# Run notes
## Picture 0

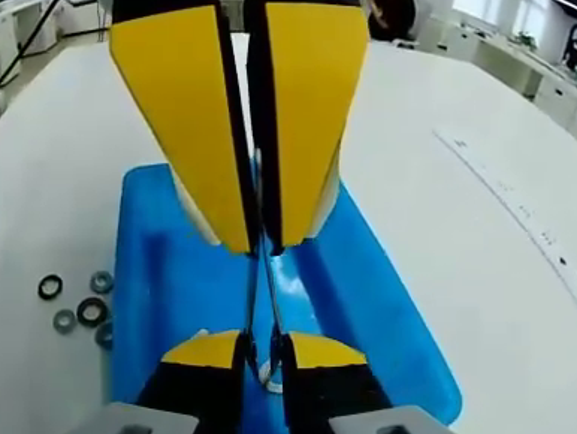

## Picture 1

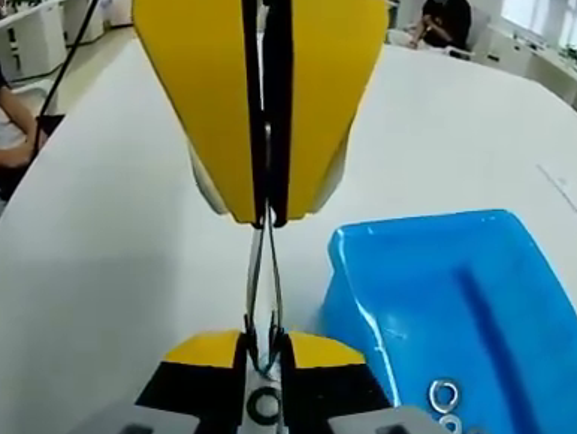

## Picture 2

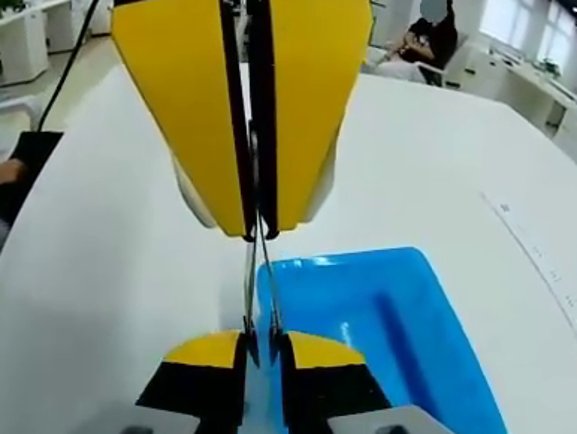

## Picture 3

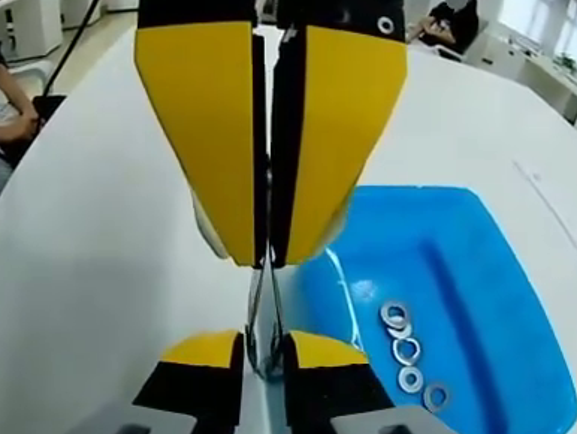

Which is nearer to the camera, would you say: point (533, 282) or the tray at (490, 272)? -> The tray at (490, 272)
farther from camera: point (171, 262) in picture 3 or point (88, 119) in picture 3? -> Point (88, 119) in picture 3
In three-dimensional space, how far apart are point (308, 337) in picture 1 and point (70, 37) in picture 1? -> 443.9 cm
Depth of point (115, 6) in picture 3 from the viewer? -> 311.3 cm
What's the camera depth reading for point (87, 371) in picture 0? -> 12.5 cm
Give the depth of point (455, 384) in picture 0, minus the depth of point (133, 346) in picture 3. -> -3.9 cm
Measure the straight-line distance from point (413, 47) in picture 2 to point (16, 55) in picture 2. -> 366.3 cm
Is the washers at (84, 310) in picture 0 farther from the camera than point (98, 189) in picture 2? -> Nope
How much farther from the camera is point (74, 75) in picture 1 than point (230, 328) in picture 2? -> 203.2 cm
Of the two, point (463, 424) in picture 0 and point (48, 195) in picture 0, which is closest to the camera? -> Point (463, 424) in picture 0
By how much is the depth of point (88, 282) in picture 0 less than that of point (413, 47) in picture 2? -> 172.5 cm
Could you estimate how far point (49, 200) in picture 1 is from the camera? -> 19.1 cm
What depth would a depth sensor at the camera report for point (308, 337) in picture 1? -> 10.0 cm
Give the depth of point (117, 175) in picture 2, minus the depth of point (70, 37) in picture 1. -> -249.3 cm
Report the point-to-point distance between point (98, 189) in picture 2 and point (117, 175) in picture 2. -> 2.9 cm
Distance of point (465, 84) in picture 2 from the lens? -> 295.6 cm
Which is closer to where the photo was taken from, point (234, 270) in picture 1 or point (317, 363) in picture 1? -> Point (317, 363) in picture 1
